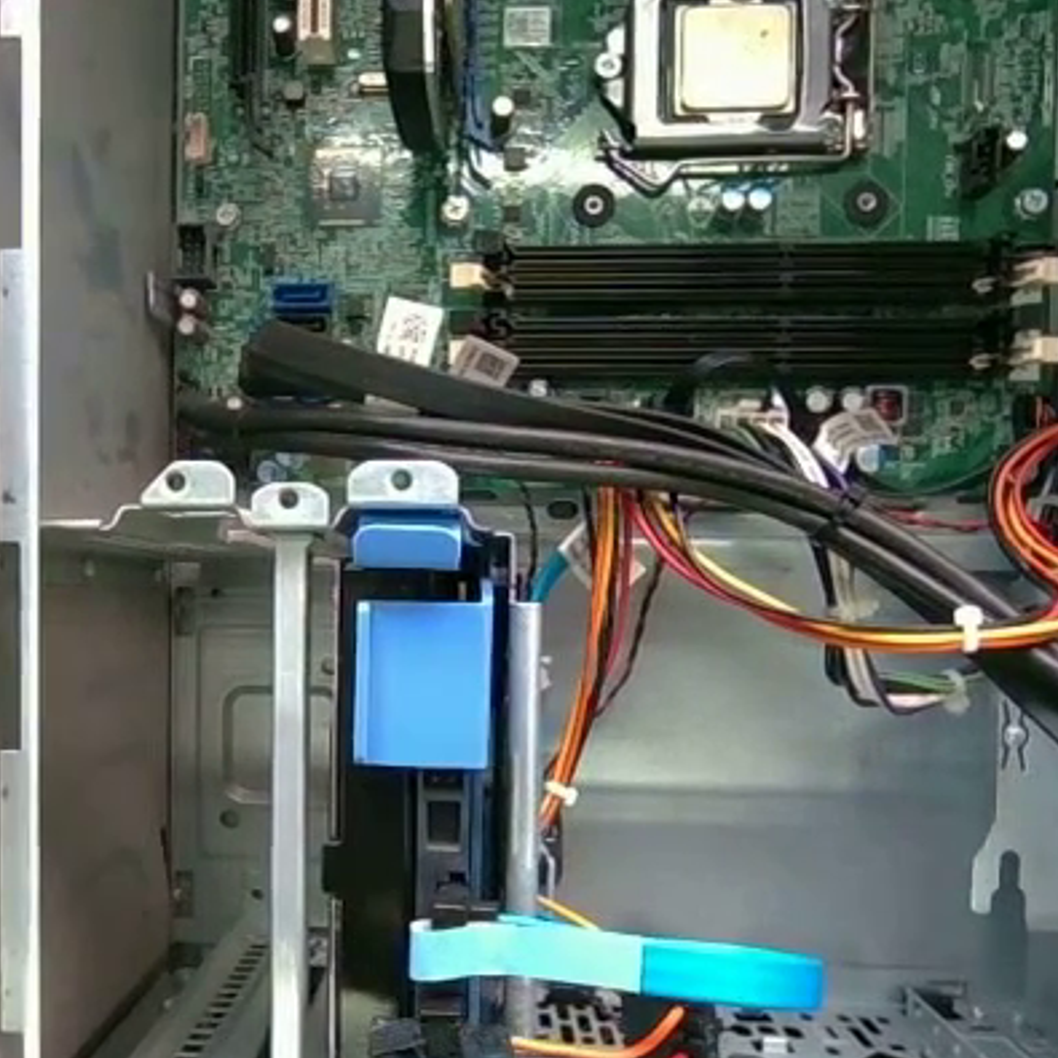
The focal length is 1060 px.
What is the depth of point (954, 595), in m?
0.224
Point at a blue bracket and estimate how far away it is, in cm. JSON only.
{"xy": [756, 978], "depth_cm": 16.0}
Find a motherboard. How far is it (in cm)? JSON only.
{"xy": [684, 196], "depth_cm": 29.7}
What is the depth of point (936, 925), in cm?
31.4
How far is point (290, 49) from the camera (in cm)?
30.3
